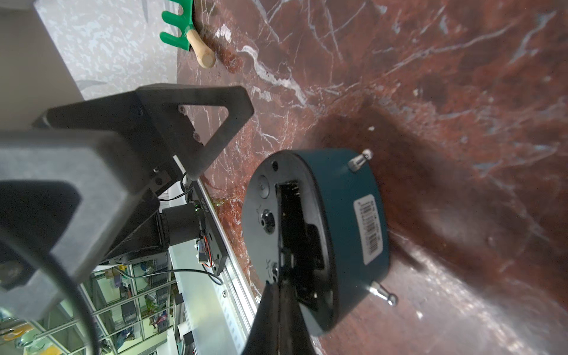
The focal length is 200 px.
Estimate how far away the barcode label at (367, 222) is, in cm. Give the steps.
True size ≈ 2.9 cm
Edge pixels: (363, 197), (374, 258)
Apparent size = sqrt((374 - 363)^2 + (258 - 197)^2) = 62 px
Depth = focal length * true size / apparent size = 200 * 2.9 / 62 = 9.4 cm
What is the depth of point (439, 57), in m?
0.088
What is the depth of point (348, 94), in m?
0.124
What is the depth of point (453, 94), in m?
0.086
